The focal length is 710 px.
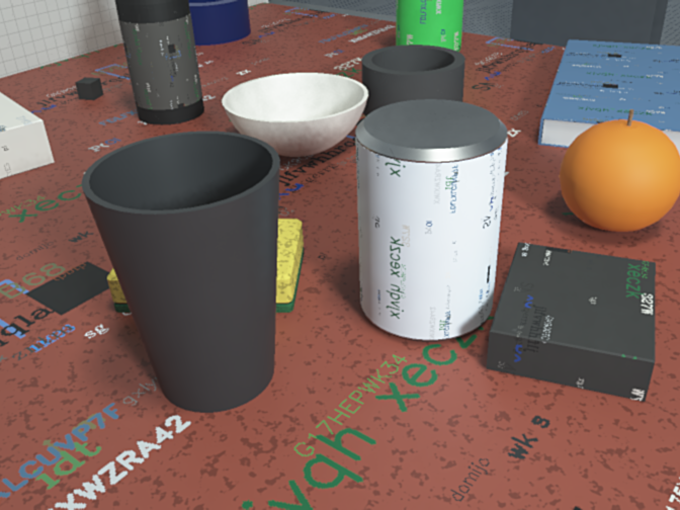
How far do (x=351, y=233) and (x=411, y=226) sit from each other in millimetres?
143

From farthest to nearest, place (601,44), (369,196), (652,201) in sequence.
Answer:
(601,44) > (652,201) > (369,196)

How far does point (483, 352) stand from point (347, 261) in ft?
0.380

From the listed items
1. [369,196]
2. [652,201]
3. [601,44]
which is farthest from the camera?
[601,44]

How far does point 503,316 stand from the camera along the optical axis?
0.349 meters

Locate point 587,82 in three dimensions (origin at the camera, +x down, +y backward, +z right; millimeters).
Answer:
(-158, -646, 227)

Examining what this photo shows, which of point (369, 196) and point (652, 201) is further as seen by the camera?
point (652, 201)

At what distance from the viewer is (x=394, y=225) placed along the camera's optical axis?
339 millimetres

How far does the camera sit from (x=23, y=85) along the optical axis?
2.548ft

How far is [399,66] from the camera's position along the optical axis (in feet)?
2.250

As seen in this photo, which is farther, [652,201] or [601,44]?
[601,44]

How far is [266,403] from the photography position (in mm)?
340

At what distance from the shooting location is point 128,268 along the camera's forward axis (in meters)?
0.290

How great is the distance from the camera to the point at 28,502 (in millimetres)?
296

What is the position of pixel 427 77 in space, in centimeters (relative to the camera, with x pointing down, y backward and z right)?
(-15.3, -60.7, 7.5)

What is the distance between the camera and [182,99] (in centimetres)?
65.2

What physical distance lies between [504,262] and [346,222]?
11.4 centimetres

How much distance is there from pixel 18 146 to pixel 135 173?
29.6 cm

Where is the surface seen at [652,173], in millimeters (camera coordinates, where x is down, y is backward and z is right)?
(-49, -419, 186)

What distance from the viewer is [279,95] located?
0.636m

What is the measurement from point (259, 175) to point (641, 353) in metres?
0.193

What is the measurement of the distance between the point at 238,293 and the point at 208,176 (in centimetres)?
7.2
